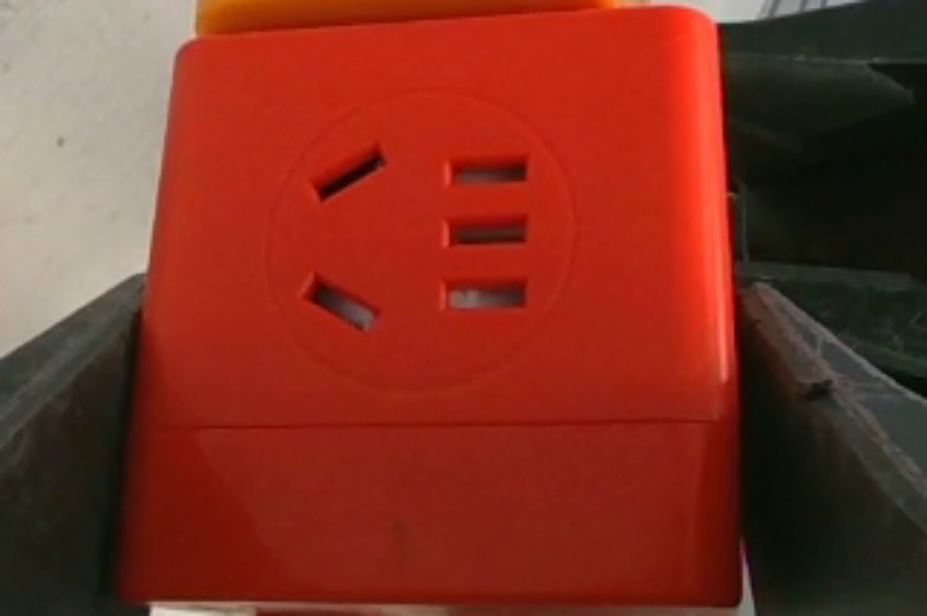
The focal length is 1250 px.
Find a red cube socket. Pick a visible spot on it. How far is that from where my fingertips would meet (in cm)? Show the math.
Where the fingertips would meet: at (454, 304), depth ~ 14.9 cm
Red cube socket: at (439, 404), depth ~ 11.5 cm
Ahead = object depth - fingertip depth = 11.5 - 14.9 = -3.4 cm
Right of the fingertips ~ 0.0 cm
Down from the fingertips ~ 0.5 cm
Total distance = sqrt(ahead**2 + right**2 + down**2) = sqrt((-3.4)**2 + 0.0**2 + 0.5**2) = 3.4 cm
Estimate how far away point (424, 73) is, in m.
0.13
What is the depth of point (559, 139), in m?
0.12
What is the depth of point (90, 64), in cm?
26.2
